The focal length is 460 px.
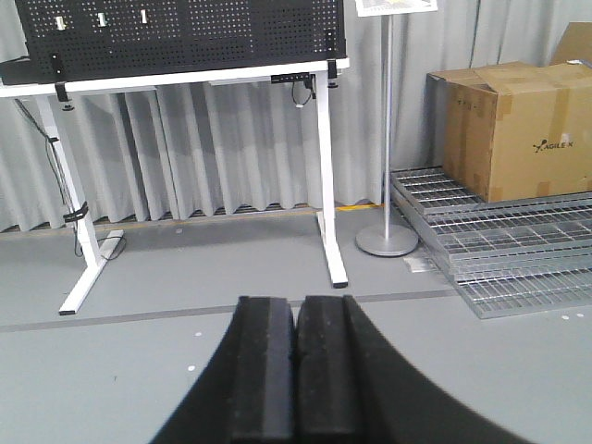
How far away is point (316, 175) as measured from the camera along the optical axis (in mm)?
2366

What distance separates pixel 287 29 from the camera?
146.0 centimetres

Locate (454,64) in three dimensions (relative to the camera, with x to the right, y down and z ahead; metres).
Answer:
(0.809, -0.730, 2.338)

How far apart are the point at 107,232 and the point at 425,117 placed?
5.802 feet

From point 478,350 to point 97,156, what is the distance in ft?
6.222

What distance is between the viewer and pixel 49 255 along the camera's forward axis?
219.8cm

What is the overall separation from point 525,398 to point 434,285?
56.7cm

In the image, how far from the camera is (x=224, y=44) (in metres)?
1.467

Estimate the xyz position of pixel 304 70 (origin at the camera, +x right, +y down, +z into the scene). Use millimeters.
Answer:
(31, -443, 1482)

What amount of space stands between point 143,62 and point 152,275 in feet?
2.997

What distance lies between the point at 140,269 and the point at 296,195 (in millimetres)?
876

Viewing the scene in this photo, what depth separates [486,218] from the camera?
6.244 ft

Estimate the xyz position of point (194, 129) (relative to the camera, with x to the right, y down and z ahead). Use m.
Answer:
(-0.489, -0.379, 2.231)

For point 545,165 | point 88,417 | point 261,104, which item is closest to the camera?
point 88,417

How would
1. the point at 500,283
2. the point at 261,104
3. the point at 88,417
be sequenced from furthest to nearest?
the point at 261,104 > the point at 500,283 > the point at 88,417

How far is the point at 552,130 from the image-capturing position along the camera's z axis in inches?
70.74

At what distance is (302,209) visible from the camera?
2.436 meters

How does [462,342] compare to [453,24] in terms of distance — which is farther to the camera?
[453,24]

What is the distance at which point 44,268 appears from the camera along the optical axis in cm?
208.8

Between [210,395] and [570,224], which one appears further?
[570,224]

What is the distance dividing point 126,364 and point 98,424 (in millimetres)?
226

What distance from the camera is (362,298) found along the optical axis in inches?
67.46

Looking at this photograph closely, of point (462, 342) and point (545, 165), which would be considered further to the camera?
point (545, 165)
